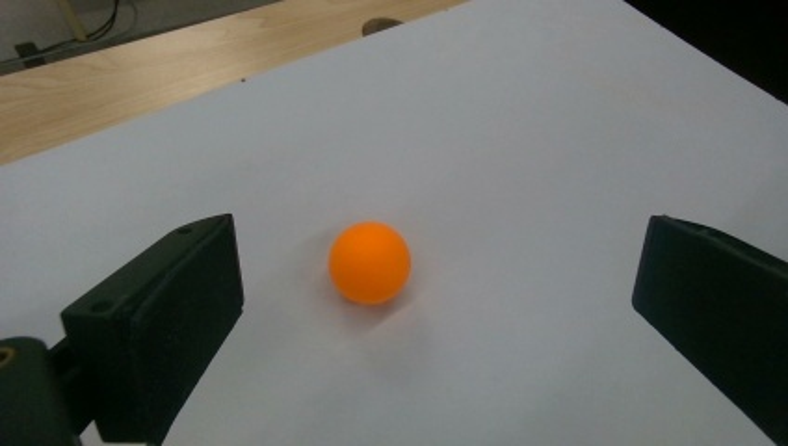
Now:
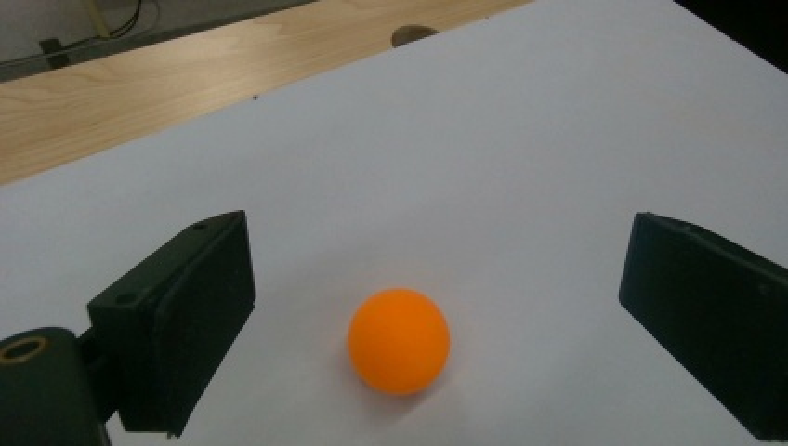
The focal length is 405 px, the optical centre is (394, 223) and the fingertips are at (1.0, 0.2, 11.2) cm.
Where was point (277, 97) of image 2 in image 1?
[263, 80]
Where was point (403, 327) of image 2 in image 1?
[372, 248]
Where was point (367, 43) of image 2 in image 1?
[340, 34]
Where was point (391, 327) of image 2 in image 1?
[362, 249]
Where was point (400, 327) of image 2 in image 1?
[369, 249]
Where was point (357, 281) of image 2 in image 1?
[336, 226]
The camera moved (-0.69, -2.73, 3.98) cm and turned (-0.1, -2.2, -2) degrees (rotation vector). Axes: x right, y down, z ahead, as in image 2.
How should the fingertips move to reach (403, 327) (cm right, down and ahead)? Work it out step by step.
Match in image 1: (372, 248)
Lens distortion: small
Without the rotation = (372, 248) rotated by (0.1, 2.2, 2) degrees = (387, 247)
Disparity in y = 247 − 327 = -80 px
Pixels from centre = 247 − 223 = 24 px
Depth = (focal length × move down − pixels from centre × move ahead) ÷ disparity = (405 × (-2.73) − 24 × 3.98) ÷ (-80) = (-1105.65 − 95.52) ÷ (-80) = -1201.17 ÷ (-80) = 15.0 cm
Right of the camera = (x − centre x) × depth ÷ focal length = (403 − 394) × 15.0 ÷ 405 = 0.3 cm
Down from the camera = (y − centre y) × depth ÷ focal length = (327 − 223) × 15.0 ÷ 405 = 3.9 cm
Offset = (right, down, depth) − fingertips = (0.3, 3.9, 15.0) − (1.0, 0.2, 11.2) = (-0.7, 3.7, 3.8) cm
Is that point where the fingertips would close? no
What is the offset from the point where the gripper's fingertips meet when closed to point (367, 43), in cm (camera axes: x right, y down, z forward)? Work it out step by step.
Match in image 1: (340, 34)
Lens distortion: small
Without the rotation = (340, 34) rotated by (0.1, 2.2, 2) degrees = (362, 32)
Disparity in y = 32 − 43 = -11 px
Pixels from centre = 32 − 223 = -191 px
Depth = (focal length × move down − pixels from centre × move ahead) ÷ disparity = (405 × (-2.73) − (-191) × 3.98) ÷ (-11) = (-1105.65 − (-760.18)) ÷ (-11) = -345.47 ÷ (-11) = 31.4 cm
Right of the camera = (x − centre x) × depth ÷ focal length = (367 − 394) × 31.4 ÷ 405 = -2.1 cm
Down from the camera = (y − centre y) × depth ÷ focal length = (43 − 223) × 31.4 ÷ 405 = -14.0 cm
Offset = (right, down, depth) − fingertips = (-2.1, -14.0, 31.4) − (1.0, 0.2, 11.2) = (-3.1, -14.2, 20.2) cm
Is that point where the fingertips would close? no
